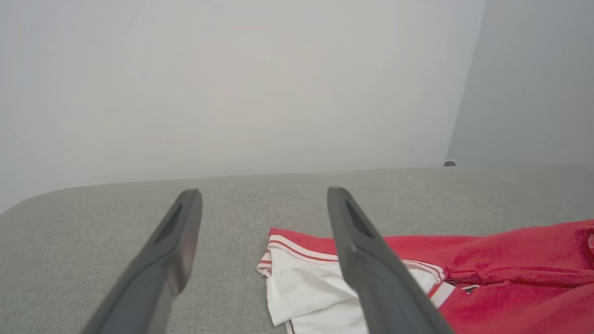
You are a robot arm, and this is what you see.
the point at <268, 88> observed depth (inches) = 27
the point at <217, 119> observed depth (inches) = 27
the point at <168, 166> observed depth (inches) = 28
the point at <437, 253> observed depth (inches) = 12
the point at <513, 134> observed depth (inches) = 36
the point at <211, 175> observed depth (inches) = 29
